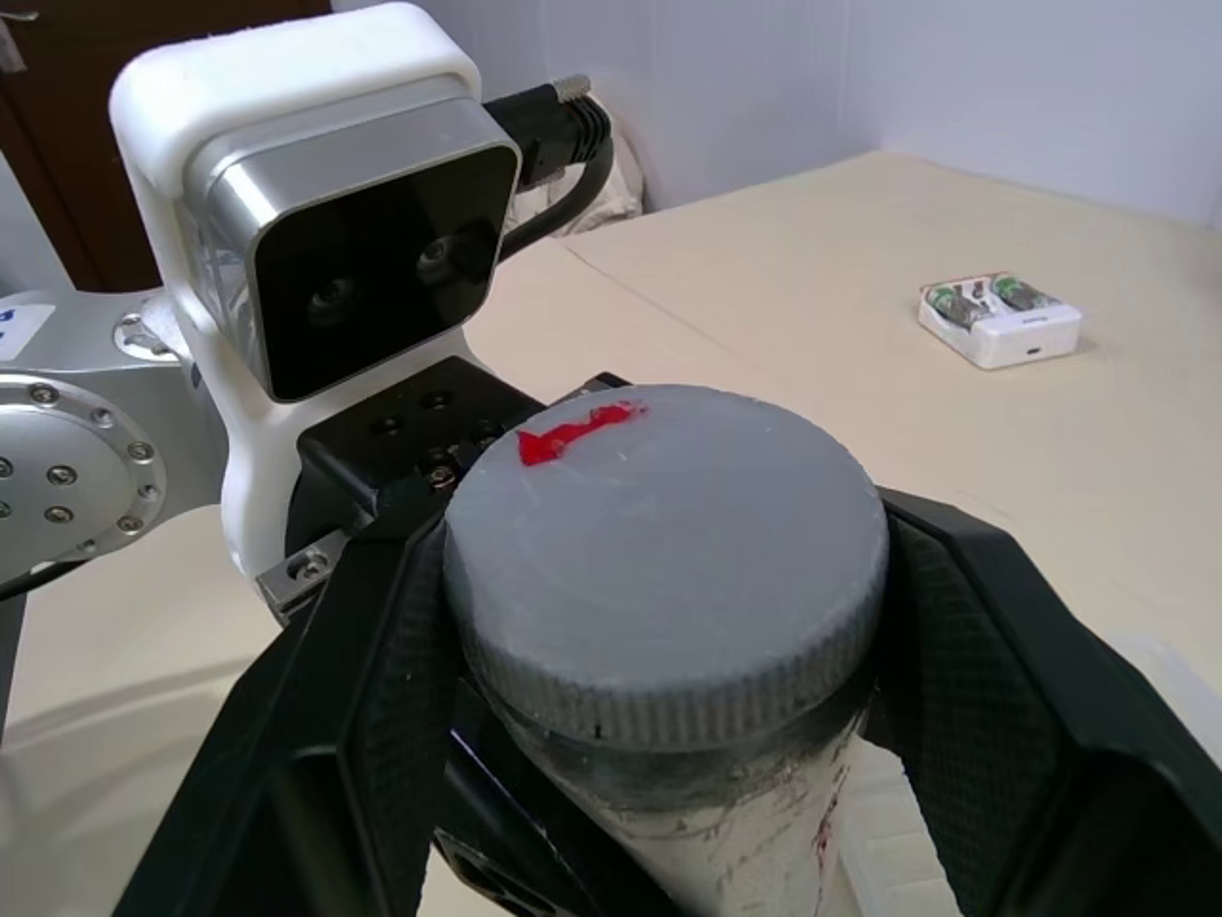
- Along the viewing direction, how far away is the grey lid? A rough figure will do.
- 79 millimetres
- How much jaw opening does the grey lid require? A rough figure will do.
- 46 millimetres
